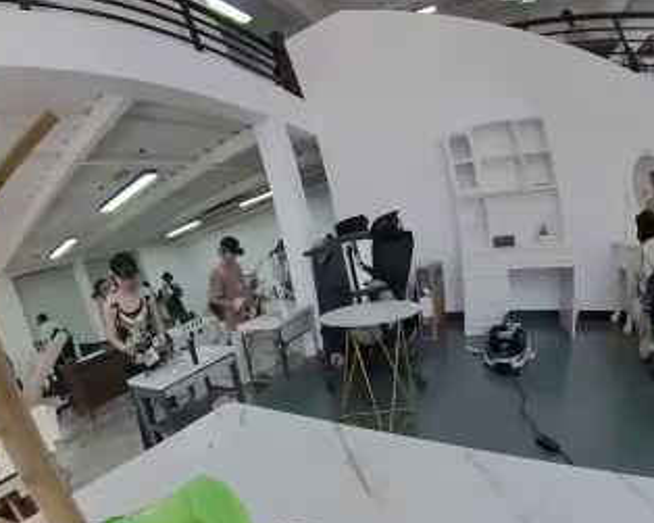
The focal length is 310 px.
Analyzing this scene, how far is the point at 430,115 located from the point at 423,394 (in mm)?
2722

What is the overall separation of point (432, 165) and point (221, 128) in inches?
87.73

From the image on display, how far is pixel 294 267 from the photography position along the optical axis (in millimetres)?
3227

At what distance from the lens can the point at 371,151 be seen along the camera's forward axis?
3.71 metres

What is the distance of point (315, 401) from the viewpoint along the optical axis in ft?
7.06

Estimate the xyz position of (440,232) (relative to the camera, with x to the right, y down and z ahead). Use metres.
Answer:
(1.163, -0.324, 3.513)

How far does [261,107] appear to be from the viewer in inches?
118.26

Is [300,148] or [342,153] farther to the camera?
[300,148]

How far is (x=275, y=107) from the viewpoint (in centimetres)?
326.1

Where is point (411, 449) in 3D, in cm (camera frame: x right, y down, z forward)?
(12.2, 22.3, 36.8)

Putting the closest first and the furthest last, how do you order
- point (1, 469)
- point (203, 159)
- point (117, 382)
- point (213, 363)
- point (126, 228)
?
point (1, 469), point (213, 363), point (117, 382), point (203, 159), point (126, 228)

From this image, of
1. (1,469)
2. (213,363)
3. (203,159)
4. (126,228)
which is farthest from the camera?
(126,228)

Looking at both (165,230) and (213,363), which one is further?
(165,230)

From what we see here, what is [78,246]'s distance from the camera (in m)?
4.03

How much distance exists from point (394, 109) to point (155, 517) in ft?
12.91

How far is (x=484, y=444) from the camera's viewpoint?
141.0 centimetres

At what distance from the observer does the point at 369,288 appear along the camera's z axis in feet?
6.69

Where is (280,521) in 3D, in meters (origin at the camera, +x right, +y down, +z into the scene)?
(-0.029, 0.260, 0.251)

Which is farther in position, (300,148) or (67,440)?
(300,148)

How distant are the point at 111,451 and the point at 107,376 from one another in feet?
4.61

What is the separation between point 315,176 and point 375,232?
3.67m

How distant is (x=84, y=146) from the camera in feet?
7.21

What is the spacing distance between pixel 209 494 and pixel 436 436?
172.6cm
